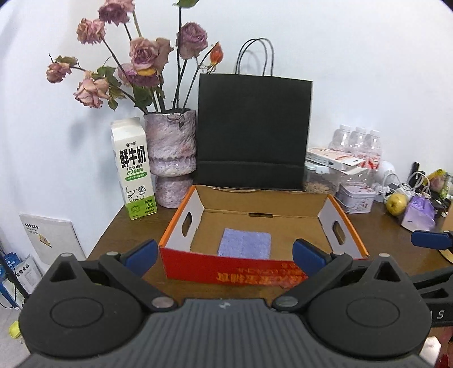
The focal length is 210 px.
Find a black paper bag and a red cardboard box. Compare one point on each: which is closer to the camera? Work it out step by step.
Black paper bag: at (252, 125), depth ≈ 44.7 cm
Red cardboard box: at (290, 216), depth ≈ 49.8 cm
Comparison: 44.7 < 49.8
Closer to the camera: black paper bag
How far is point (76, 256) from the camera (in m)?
0.760
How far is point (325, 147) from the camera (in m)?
0.561
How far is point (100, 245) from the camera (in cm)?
38.3
